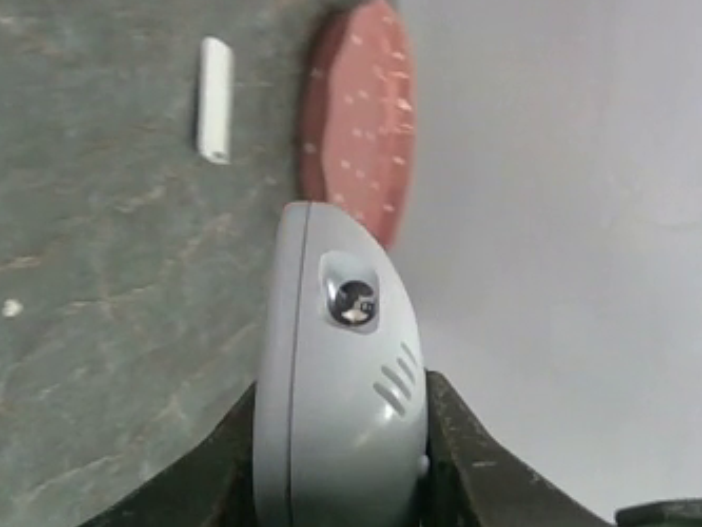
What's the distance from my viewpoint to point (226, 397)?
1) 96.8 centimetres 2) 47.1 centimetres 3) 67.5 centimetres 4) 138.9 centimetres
2
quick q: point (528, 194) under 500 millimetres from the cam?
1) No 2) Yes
1
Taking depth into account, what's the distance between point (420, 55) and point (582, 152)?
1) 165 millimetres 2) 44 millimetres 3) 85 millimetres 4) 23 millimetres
1
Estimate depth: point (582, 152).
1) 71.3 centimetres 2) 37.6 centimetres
1
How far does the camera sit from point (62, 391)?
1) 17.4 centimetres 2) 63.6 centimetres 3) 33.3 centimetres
3
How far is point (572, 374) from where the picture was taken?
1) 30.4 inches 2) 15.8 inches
1
